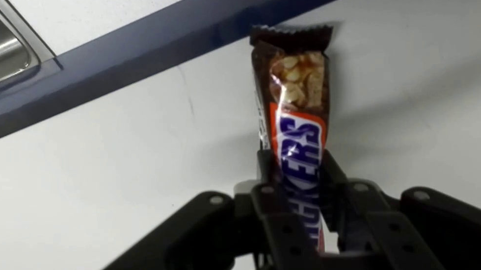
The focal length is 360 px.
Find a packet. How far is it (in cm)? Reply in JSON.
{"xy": [290, 61], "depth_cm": 14.0}
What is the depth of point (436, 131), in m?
0.193
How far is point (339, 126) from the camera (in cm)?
18.6
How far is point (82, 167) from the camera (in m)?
0.192
